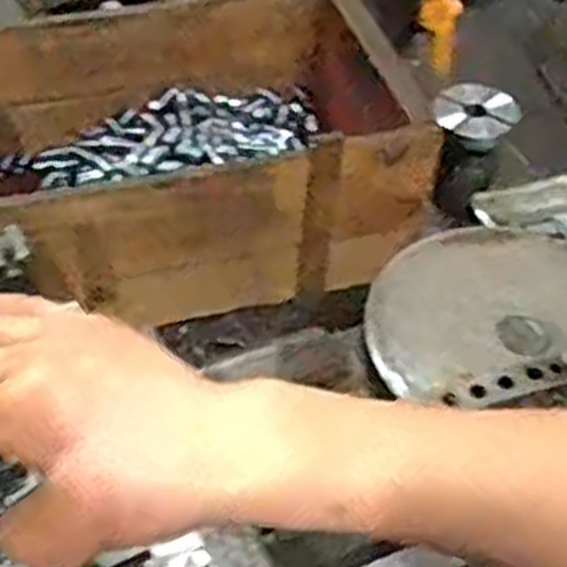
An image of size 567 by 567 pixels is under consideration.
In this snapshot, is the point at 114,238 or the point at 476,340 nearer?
the point at 476,340

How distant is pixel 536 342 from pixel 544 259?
0.08m

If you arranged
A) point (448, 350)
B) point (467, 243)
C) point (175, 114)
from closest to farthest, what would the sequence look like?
point (448, 350)
point (467, 243)
point (175, 114)

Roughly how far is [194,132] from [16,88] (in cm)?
16.6

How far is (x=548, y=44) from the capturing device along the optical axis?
8.001 feet

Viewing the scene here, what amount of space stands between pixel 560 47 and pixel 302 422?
88.68 inches

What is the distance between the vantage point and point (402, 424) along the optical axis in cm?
34.8

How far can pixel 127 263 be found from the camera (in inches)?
28.52

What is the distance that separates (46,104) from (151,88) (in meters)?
0.10

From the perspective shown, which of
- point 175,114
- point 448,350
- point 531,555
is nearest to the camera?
point 531,555

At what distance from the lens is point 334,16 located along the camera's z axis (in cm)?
87.9

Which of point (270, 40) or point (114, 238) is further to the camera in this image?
point (270, 40)

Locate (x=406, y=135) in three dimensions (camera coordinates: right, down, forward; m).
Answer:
(0.090, -0.110, 0.736)

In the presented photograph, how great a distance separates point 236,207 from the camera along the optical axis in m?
0.71

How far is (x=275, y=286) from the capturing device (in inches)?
31.33

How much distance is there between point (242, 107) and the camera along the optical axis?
912 millimetres

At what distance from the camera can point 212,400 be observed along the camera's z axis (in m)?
0.34

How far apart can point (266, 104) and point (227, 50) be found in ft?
0.20

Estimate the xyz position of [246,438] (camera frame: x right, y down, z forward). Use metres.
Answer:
(-0.013, 0.054, 0.340)

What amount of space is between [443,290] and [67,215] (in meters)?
0.26

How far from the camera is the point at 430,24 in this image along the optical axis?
3.534 feet

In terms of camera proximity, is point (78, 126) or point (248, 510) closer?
point (248, 510)

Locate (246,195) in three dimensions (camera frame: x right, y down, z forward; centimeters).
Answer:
(-2.7, -6.4, 71.1)
